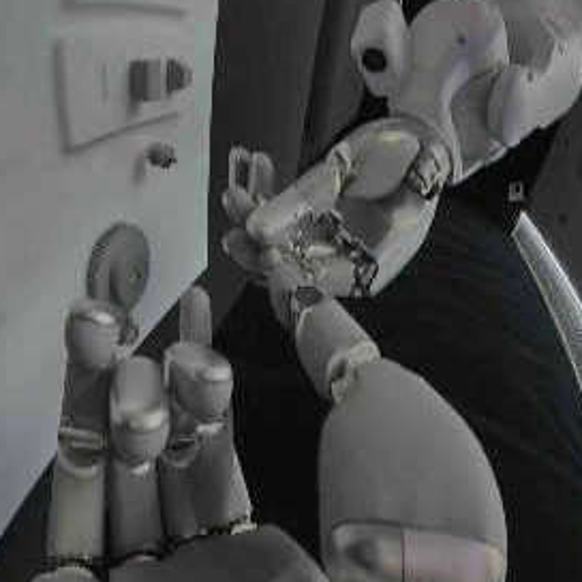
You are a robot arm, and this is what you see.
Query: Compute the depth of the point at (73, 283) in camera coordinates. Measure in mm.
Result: 163 millimetres
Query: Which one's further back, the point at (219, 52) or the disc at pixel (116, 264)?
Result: the point at (219, 52)
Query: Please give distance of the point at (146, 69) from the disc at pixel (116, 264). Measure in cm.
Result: 10.8 centimetres
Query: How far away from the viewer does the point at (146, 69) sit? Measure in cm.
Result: 15.2 centimetres
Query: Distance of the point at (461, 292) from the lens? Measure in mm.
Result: 1458 millimetres
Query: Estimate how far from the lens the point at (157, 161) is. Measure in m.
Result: 0.195 metres
